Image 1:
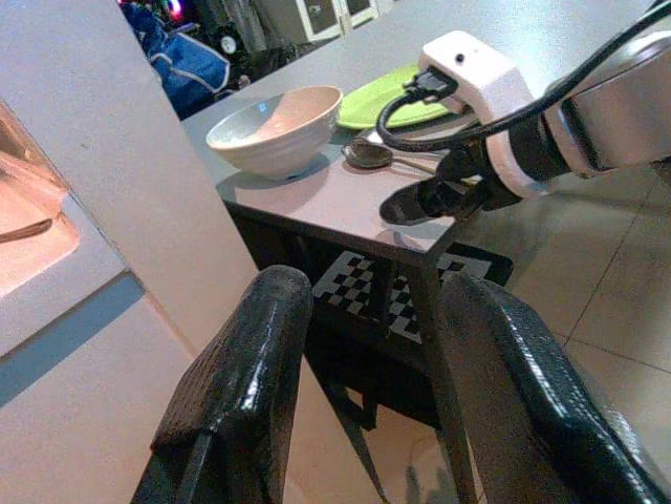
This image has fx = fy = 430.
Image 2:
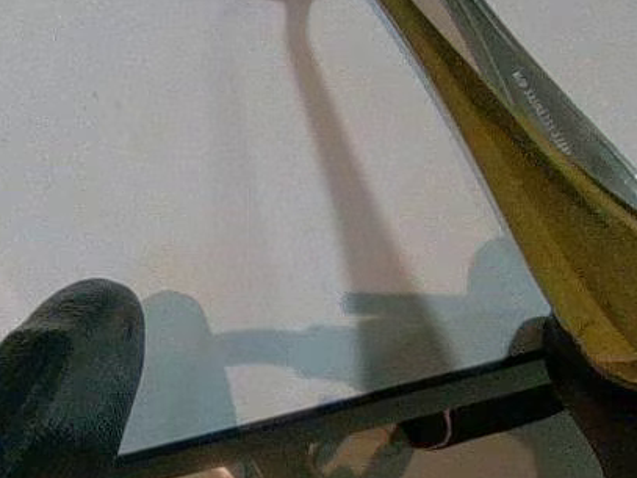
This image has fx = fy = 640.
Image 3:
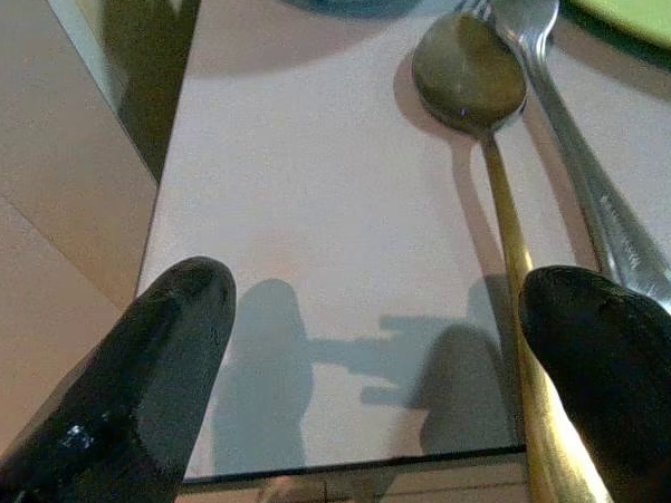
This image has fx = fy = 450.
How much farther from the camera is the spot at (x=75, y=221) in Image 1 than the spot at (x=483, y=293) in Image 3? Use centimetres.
16.2 centimetres

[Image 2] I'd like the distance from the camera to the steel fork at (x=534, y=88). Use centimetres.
12.3 centimetres

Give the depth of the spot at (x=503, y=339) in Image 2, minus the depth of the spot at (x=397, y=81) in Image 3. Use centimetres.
-5.3 centimetres

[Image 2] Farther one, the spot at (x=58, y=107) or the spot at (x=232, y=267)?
the spot at (x=58, y=107)

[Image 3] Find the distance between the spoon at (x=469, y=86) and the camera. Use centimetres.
13.9 centimetres

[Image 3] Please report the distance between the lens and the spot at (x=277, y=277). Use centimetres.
12.4 centimetres

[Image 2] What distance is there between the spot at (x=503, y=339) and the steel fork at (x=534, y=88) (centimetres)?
5.1 centimetres

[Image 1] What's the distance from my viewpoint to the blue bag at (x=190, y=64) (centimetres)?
90.4 centimetres

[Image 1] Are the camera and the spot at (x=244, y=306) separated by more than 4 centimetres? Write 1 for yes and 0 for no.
1

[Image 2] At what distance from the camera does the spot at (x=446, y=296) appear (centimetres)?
10.8 centimetres

